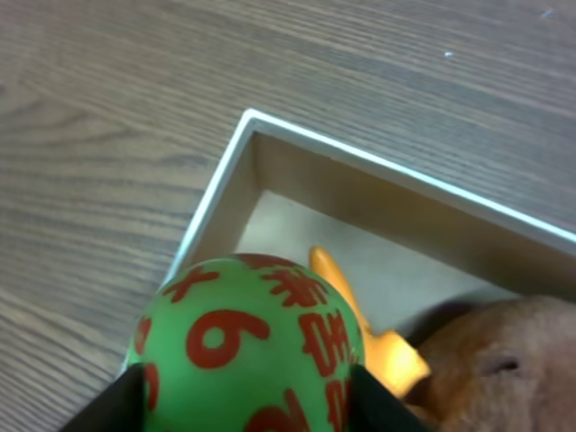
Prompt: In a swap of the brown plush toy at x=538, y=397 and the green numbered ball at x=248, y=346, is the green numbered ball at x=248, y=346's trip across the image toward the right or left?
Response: right

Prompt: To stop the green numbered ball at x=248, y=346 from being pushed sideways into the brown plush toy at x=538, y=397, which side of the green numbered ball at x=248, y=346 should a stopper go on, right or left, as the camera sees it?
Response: right

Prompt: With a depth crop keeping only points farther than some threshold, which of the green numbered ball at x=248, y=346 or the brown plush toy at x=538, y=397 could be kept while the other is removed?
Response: the brown plush toy

